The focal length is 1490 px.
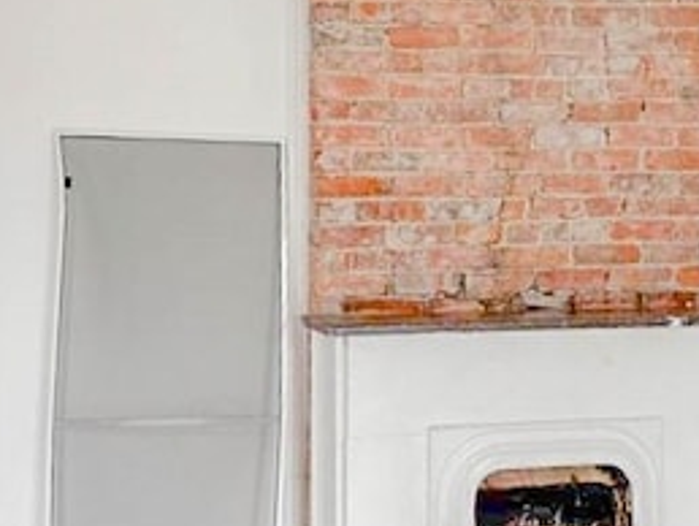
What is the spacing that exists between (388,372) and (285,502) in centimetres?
49

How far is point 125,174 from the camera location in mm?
3750

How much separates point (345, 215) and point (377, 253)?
13 cm

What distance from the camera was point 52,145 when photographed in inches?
148

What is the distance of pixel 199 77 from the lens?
3.82 metres

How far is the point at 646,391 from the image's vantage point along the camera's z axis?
3.89 metres

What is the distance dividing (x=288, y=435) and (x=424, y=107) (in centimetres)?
93

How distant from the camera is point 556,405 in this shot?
384 centimetres

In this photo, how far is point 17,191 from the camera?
12.3 ft

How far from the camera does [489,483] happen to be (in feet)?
13.0

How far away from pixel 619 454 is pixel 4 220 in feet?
5.54

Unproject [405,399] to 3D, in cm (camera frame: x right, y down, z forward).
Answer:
(14, 34, 374)

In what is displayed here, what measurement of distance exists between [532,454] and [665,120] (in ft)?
3.17

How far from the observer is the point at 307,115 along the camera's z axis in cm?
384

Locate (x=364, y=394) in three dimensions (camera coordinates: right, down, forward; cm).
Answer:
(4, 33, 372)

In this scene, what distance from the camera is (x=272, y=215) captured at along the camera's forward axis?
3.85 meters

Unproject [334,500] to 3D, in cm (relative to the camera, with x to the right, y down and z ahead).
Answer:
(-4, 60, 379)

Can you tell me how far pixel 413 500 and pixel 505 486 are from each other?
333mm
